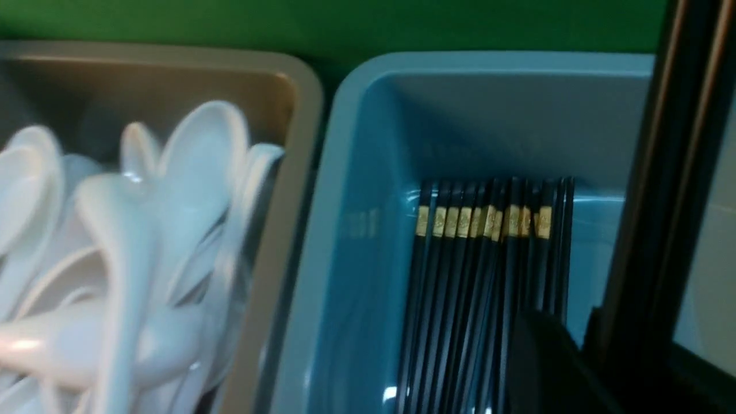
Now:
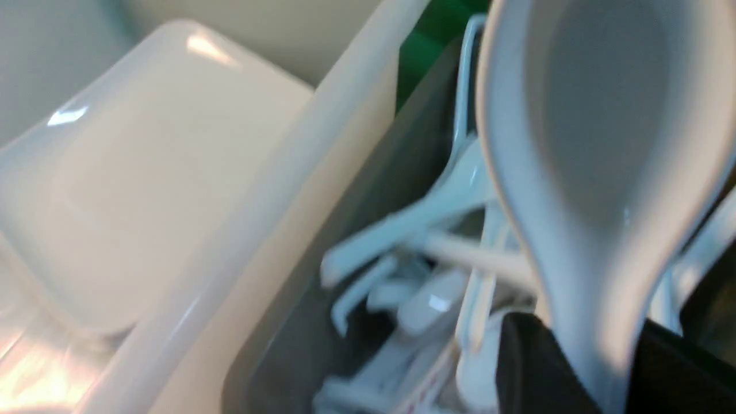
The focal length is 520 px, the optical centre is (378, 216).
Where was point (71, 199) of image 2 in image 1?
out of view
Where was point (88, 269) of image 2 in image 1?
out of view
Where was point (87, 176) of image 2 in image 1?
out of view
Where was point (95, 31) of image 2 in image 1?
out of view
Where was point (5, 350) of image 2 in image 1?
out of view
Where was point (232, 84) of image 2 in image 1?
out of view
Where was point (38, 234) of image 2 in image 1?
out of view
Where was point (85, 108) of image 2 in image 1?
out of view
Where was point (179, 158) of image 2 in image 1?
out of view
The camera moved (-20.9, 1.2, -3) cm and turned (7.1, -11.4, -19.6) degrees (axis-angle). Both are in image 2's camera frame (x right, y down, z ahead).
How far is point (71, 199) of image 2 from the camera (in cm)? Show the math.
Match in image 1: out of view, so can't triangulate
Estimated depth: about 38.7 cm
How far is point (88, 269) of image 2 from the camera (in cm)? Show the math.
Match in image 1: out of view, so can't triangulate
Estimated depth: about 34.8 cm
